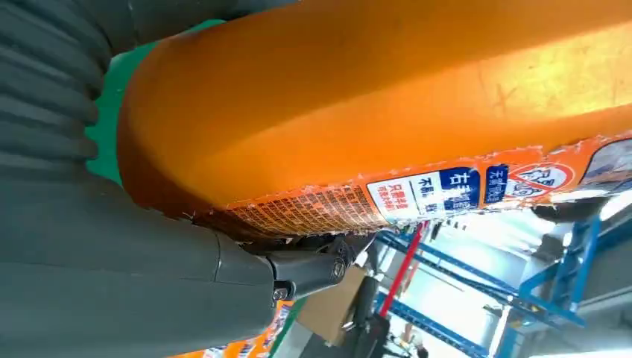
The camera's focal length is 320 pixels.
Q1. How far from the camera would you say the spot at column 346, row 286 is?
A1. 0.883 meters

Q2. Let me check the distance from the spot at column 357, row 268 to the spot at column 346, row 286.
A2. 0.060 meters

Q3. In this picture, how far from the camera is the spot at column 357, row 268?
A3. 0.903 meters

